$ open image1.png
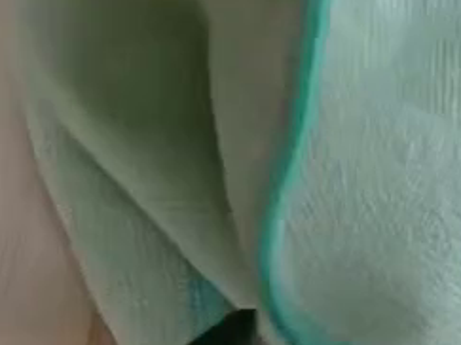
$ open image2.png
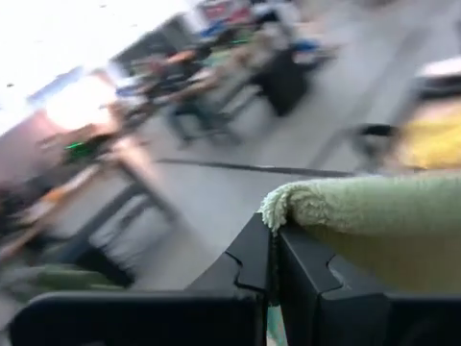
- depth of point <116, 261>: 2.871 metres
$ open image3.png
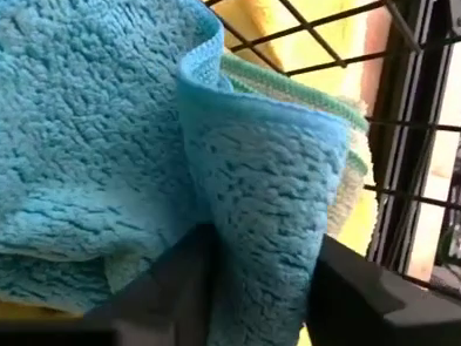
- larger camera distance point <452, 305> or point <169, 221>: Point <169, 221>
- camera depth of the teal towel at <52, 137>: 0.098 metres
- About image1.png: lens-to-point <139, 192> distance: 0.144 metres
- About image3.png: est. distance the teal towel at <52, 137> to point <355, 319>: 0.083 metres
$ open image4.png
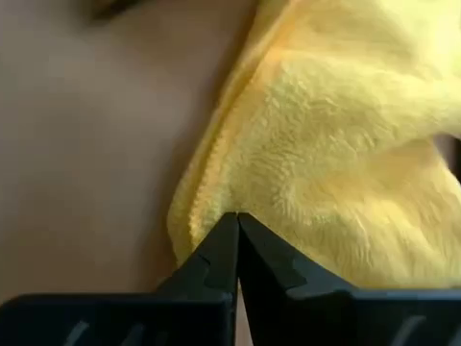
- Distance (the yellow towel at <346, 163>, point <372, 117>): 0.020 metres
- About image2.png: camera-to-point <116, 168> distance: 3.414 metres
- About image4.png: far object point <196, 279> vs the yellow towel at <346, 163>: The yellow towel at <346, 163>
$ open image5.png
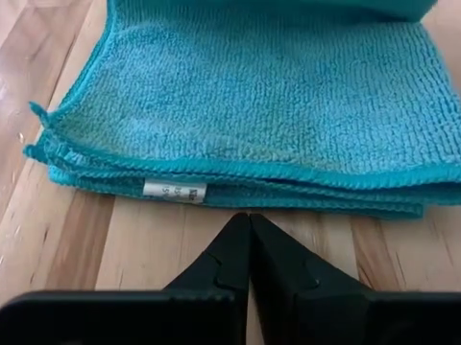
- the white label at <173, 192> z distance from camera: 0.104 metres
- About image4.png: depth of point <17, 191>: 0.081 metres
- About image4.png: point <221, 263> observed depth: 0.069 metres
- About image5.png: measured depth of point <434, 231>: 0.105 metres
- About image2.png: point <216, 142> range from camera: 4.420 metres
